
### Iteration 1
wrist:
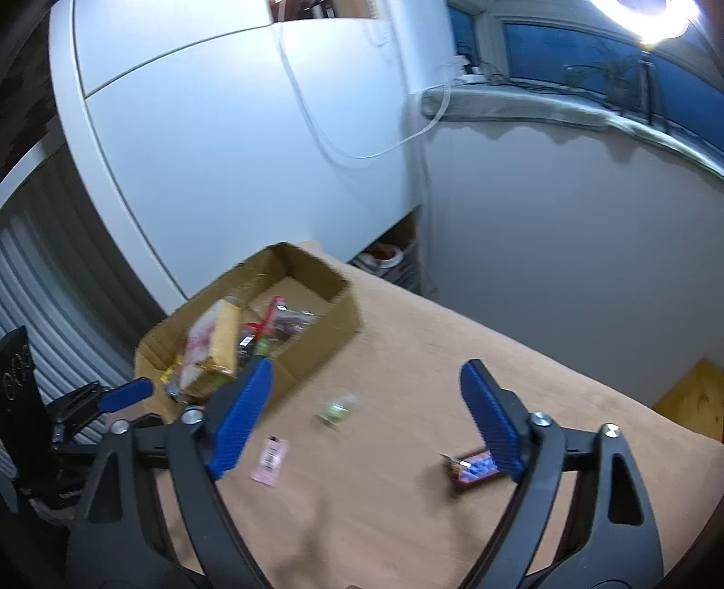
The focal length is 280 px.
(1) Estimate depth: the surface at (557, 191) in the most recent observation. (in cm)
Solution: 45.7 centimetres.

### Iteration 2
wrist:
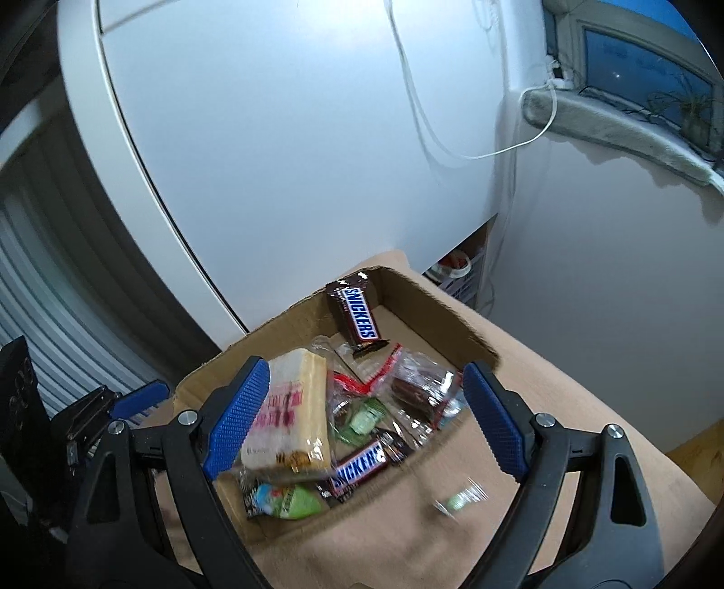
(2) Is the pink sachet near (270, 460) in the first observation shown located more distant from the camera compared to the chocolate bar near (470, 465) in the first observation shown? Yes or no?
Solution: Yes.
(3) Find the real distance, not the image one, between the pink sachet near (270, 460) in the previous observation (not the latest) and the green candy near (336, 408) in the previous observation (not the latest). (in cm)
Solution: 8.3 centimetres.
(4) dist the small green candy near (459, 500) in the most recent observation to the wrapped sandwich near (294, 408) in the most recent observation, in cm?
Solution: 15.6 centimetres.
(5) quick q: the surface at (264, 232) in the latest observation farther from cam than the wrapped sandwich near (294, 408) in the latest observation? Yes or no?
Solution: Yes.
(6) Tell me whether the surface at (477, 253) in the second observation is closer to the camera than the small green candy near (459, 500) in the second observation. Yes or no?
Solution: No.
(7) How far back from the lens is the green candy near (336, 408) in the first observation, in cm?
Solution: 24.1 centimetres.
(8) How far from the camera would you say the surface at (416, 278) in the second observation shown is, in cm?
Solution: 37.1 centimetres.
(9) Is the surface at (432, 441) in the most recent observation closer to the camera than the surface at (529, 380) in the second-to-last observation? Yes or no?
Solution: Yes.
